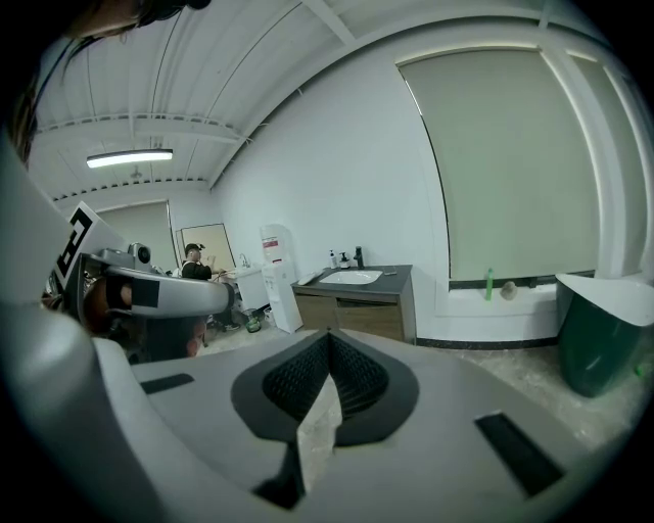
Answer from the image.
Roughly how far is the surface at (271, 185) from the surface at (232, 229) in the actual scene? approximately 1.56 m
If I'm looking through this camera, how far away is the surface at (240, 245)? approximately 2.68 m
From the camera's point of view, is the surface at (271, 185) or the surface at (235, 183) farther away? the surface at (235, 183)
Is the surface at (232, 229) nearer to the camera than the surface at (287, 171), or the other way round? the surface at (287, 171)
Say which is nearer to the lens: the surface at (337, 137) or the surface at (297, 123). the surface at (337, 137)
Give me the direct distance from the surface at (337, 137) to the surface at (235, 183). approximately 2.12 m
